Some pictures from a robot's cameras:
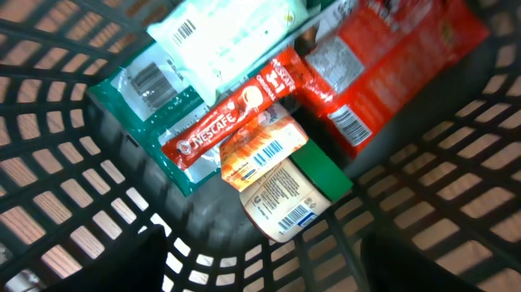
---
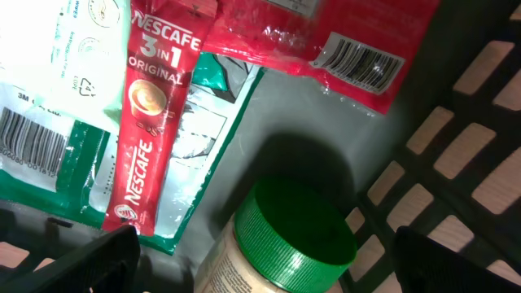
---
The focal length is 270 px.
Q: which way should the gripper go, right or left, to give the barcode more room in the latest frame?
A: right
